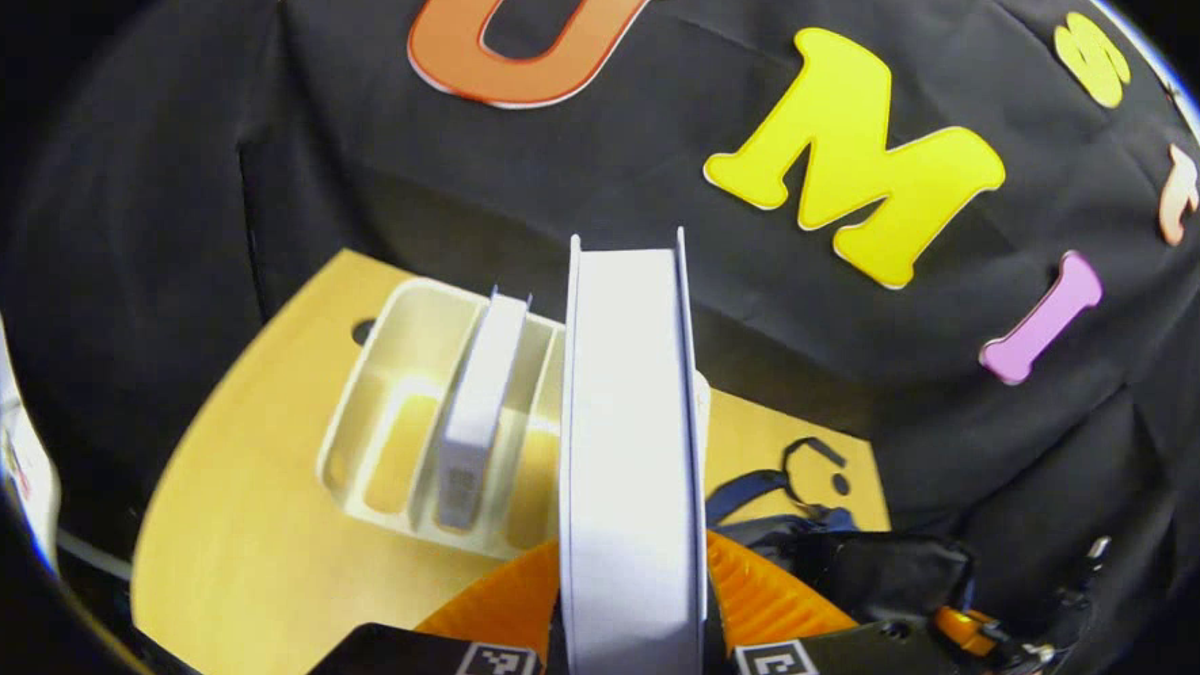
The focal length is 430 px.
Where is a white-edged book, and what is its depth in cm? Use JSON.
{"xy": [632, 487], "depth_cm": 11.4}
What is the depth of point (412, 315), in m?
0.40
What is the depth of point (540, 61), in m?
0.37
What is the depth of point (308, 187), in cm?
48.6
